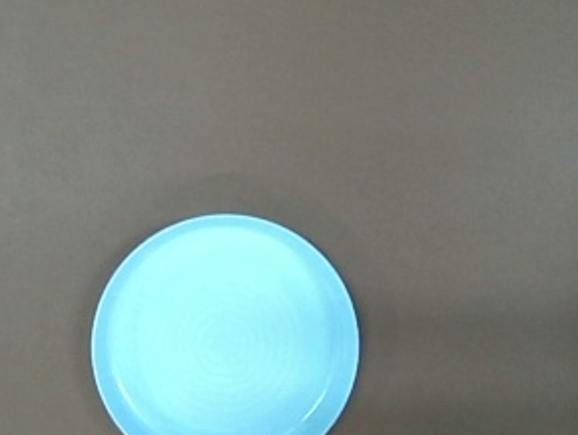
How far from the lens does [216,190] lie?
0.55 m

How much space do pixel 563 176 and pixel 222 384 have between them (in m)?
0.29

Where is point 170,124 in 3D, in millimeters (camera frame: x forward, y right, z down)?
(545, -84, -64)

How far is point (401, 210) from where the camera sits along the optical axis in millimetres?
561

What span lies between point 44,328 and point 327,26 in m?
0.29

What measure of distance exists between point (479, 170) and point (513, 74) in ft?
0.24

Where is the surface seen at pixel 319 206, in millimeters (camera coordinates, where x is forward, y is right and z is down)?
(555, 21, -7)

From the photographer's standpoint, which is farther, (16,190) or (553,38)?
(553,38)

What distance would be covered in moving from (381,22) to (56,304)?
30.3 cm

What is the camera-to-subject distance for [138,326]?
536 millimetres

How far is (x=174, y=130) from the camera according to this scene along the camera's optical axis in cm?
54.5

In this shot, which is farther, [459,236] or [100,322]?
[459,236]

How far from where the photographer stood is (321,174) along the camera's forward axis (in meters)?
0.56

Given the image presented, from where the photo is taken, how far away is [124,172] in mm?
542

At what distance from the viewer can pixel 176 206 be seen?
545 millimetres

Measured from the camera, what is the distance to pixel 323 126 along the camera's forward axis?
556 mm

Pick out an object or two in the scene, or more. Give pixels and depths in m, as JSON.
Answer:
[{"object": "blue plate", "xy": [226, 346], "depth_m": 0.543}]
